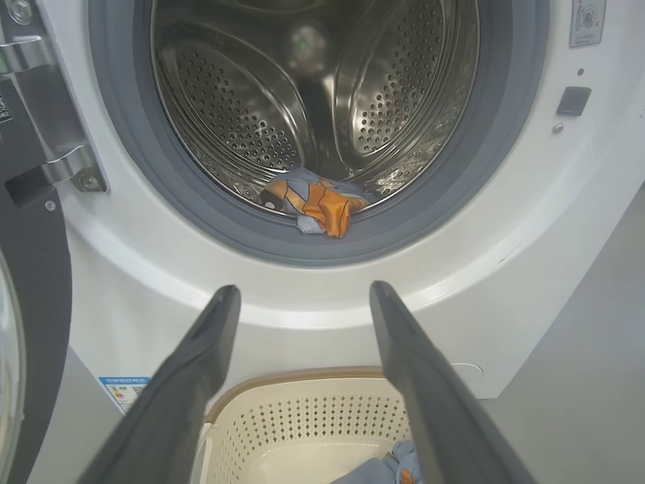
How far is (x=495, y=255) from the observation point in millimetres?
326

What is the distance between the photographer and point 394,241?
1.044 ft

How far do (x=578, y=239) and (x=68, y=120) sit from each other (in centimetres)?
43.5

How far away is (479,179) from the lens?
285 mm

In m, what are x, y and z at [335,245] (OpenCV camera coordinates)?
(0.012, 0.004, 0.322)

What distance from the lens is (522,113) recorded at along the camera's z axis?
0.253 m

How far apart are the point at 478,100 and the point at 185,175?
0.250 metres

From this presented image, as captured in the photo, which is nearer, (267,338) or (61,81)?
(61,81)

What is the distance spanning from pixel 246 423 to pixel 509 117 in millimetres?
428

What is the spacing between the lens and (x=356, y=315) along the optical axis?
370mm

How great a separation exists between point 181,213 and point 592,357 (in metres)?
0.704

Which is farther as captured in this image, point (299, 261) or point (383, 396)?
point (383, 396)

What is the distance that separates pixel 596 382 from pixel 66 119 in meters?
0.775

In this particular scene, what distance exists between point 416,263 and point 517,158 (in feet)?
0.425

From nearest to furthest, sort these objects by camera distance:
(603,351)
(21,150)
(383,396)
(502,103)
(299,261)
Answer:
(21,150) → (502,103) → (299,261) → (383,396) → (603,351)

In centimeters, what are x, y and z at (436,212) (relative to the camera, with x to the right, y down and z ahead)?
(10.1, -2.6, 30.1)

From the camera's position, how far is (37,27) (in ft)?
0.594

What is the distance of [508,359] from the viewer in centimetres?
43.7

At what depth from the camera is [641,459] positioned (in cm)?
45.2

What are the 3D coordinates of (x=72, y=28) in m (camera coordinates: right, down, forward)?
(-0.152, -0.130, 0.188)

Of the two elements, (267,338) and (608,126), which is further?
(267,338)

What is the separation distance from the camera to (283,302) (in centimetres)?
35.9

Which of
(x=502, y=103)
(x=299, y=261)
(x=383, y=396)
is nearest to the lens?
(x=502, y=103)
